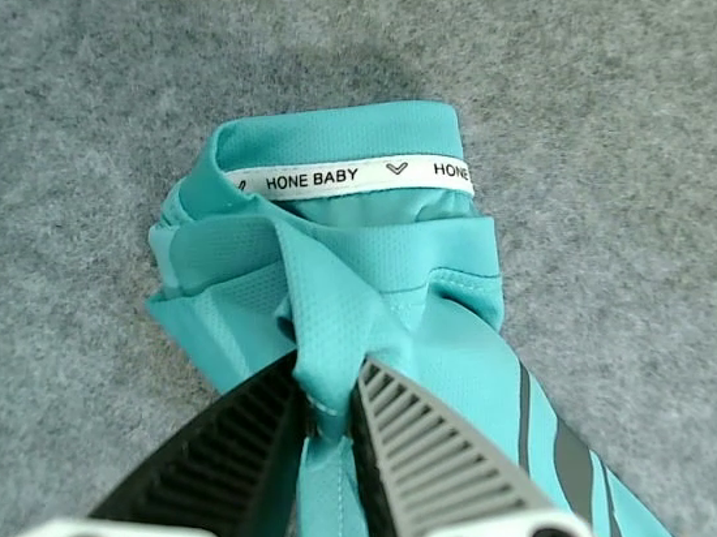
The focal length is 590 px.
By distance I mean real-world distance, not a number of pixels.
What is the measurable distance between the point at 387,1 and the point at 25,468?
17.3 cm

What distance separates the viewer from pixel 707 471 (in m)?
0.196

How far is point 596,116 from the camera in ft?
0.585

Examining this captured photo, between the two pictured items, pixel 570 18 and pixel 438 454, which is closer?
pixel 438 454

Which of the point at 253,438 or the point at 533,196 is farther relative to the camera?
the point at 533,196

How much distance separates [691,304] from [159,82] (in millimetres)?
173

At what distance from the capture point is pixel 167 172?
16.9 cm

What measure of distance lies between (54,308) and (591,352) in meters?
0.163

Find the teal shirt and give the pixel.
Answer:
[372, 287]

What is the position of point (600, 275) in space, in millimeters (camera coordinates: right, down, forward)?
(74, 2, 184)

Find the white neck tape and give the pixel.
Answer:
(348, 176)

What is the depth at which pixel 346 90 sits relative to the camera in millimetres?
170

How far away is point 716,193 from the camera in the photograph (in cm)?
18.6

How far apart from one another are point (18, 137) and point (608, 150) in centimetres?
17.0

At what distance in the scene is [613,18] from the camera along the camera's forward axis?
17.6cm

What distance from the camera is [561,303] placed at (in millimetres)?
183

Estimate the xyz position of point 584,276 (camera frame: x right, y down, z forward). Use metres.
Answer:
(0.069, 0.003, 0.183)

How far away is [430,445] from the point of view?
0.097m
